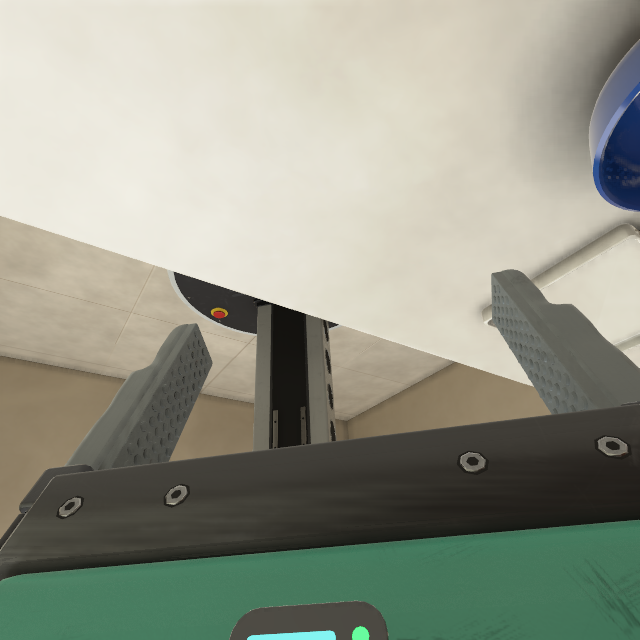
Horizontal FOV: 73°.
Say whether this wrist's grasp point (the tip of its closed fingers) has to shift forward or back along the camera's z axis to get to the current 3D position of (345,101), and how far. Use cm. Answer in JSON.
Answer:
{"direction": "forward", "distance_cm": 5.4}

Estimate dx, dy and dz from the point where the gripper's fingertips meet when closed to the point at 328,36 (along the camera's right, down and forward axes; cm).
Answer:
(-0.5, -12.9, 2.9)

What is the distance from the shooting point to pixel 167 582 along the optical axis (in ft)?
0.198

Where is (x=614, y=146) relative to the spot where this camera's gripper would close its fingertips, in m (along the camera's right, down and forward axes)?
(0.151, -0.094, 0.066)

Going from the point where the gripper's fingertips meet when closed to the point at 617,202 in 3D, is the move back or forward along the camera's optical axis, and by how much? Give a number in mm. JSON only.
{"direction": "forward", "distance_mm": 60}

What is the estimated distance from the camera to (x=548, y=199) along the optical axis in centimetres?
28.2

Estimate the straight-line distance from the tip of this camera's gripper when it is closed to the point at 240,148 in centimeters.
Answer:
13.2

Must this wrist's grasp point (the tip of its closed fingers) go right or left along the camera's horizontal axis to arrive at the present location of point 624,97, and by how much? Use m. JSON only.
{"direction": "right", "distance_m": 0.119}

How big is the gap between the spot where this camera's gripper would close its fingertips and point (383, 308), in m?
0.219

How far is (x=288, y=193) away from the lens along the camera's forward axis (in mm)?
266

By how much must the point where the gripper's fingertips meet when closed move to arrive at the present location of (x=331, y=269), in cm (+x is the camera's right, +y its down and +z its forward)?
(0.0, -3.9, 16.5)

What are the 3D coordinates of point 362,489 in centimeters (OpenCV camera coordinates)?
(0.7, 2.7, 6.8)

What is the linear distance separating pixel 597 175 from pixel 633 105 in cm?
4.9

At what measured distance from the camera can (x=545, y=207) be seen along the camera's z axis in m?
0.287

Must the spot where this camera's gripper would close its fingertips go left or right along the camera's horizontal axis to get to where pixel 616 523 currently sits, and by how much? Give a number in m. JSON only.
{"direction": "right", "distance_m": 0.031}

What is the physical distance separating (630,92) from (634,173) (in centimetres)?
7.7

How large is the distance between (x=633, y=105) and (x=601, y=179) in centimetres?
4.8

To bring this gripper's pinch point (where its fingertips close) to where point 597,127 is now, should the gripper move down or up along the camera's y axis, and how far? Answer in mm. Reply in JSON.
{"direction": "up", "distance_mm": 90}

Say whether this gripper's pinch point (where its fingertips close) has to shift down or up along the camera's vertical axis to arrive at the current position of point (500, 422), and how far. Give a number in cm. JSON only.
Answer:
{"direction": "down", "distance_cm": 1.7}

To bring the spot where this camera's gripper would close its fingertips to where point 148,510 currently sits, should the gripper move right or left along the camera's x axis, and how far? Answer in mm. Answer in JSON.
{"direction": "left", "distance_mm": 38}
